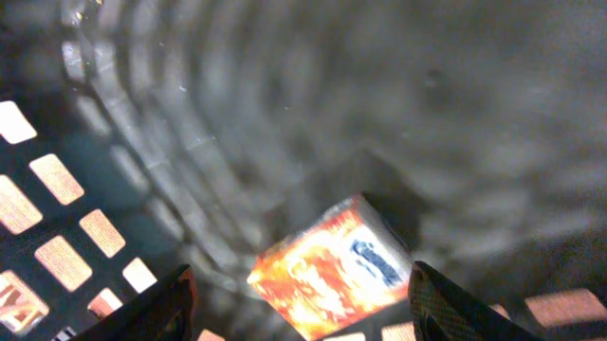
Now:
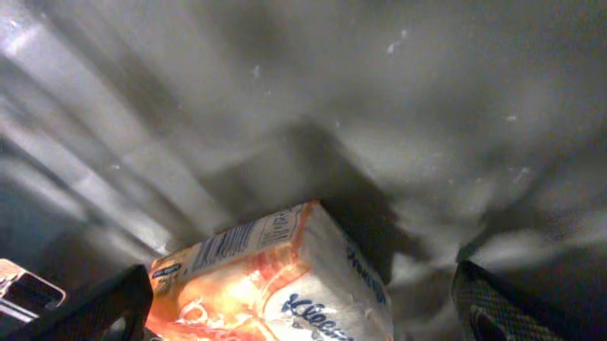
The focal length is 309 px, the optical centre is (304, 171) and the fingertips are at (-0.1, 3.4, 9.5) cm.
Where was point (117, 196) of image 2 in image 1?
[210, 225]
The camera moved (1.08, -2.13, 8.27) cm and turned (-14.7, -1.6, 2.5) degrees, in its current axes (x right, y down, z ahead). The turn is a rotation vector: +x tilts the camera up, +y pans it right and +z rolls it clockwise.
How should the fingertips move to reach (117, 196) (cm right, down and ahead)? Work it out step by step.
In image 1: (210, 225)
Lens distortion: small
With the camera's turn undone = (210, 225) rotated by (14.7, 1.6, -2.5) degrees = (221, 149)
Disparity in x = 221 - 117 = 104 px
Pixels from centre = 221 - 304 = -83 px
Depth = (focal length × move right - pixels from centre × move ahead) / disparity = (309 × 1.08 - (-83) × 8.27) / 104 = (333.72 - (-686.41)) / 104 = 1020.13 / 104 = 9.8 cm
Right of the camera = (x - centre x) × depth / focal length = (117 - 304) × 9.8 / 309 = -5.9 cm
Down from the camera = (y - centre y) × depth / focal length = (196 - 171) × 9.8 / 309 = 0.8 cm
From the fingertips = (right, down, depth) - fingertips = (-5.9, 0.8, 9.8) - (-0.1, 3.4, 9.5) = (-5.8, -2.6, 0.3) cm
Between the fingers? no
